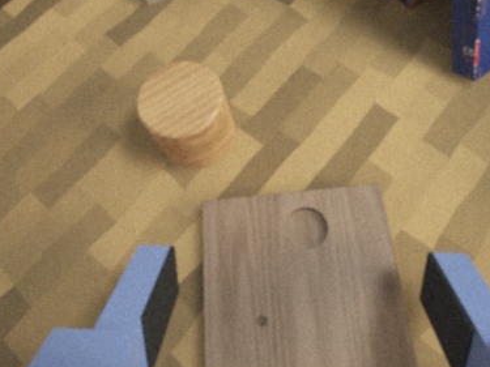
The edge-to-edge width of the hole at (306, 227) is 2 cm.
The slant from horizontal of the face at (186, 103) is 0°.
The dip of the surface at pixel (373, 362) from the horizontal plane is 0°.
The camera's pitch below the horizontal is 70°.
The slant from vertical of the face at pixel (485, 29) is 26°.
